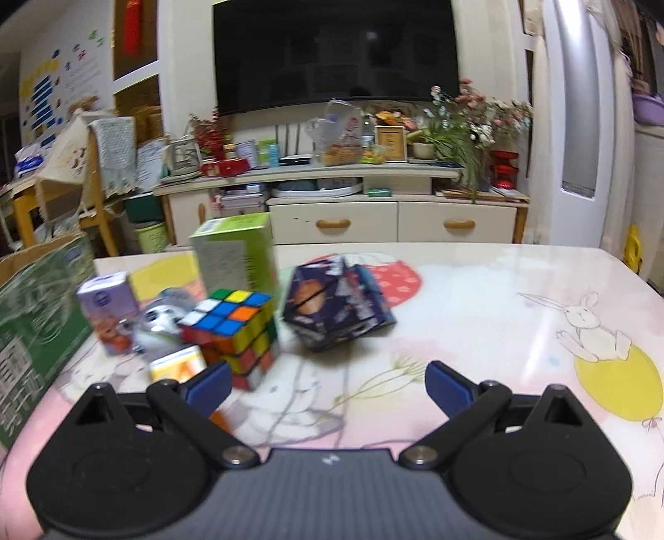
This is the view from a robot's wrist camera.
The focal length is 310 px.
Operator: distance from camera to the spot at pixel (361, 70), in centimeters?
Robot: 107.7 cm.
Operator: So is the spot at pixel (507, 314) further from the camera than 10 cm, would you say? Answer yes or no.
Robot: Yes.
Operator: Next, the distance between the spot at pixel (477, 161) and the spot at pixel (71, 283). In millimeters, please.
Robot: 1313 mm.
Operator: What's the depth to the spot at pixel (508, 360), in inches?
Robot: 7.7 in.
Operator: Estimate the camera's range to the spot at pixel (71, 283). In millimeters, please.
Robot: 222 mm.
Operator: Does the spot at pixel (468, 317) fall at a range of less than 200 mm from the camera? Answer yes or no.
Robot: No.
